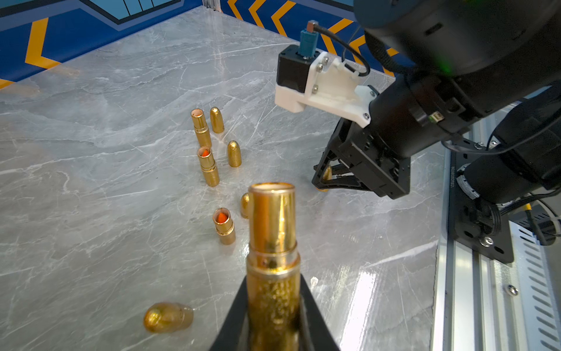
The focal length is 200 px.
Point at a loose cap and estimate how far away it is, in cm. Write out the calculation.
Position in the image: (234, 154)
Opposite edges: (232, 140), (236, 167)
Size in pixels = √((236 - 232)² + (167 - 140)²) = 27 px
Actual size ≈ 3.9 cm
Distance from the camera = focal length · actual size / size in pixels = 200 · 3.9 / 27 = 28.9 cm
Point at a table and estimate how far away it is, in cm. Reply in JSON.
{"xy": [91, 182], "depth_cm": 25.7}
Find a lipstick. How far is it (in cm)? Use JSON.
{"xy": [272, 243], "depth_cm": 6.3}
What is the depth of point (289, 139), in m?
0.326
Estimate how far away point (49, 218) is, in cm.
22.8
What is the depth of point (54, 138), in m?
0.289
